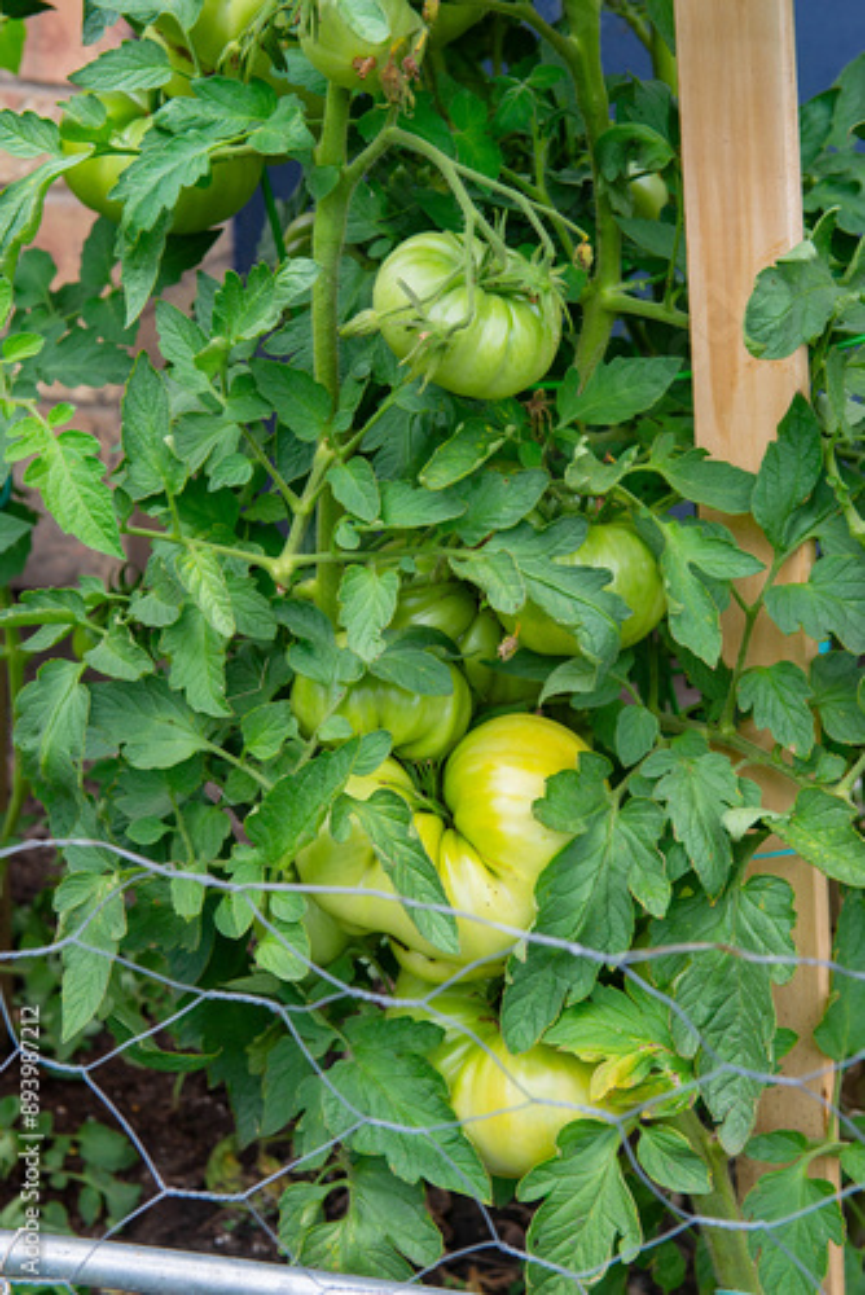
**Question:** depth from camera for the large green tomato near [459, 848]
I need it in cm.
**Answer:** 65.8

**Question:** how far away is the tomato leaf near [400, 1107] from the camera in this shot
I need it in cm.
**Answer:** 64.0

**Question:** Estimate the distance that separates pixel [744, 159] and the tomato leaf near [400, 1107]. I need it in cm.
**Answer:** 33.6

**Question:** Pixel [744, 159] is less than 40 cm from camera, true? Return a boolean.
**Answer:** false

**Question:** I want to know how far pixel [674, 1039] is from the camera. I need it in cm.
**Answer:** 63.6

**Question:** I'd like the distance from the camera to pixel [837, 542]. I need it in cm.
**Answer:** 66.4

